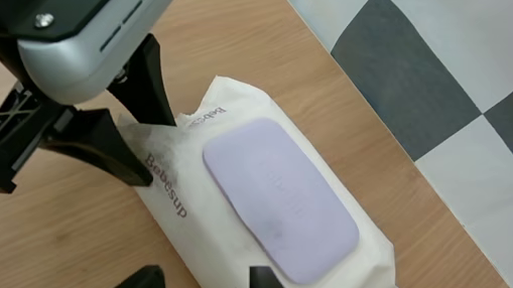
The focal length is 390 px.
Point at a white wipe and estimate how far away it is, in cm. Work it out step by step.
Location: (183, 198)
Opposite edges: (189, 267), (331, 169)
Apparent span = √((331 − 189)² + (267 − 169)²) = 173 px
Real span ≈ 12.0 cm
Depth = focal length × real span ÷ apparent span = 390 × 12.0 ÷ 173 = 27.1 cm
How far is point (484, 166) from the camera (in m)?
0.354
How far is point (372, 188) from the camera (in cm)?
37.8
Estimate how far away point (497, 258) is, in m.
0.375
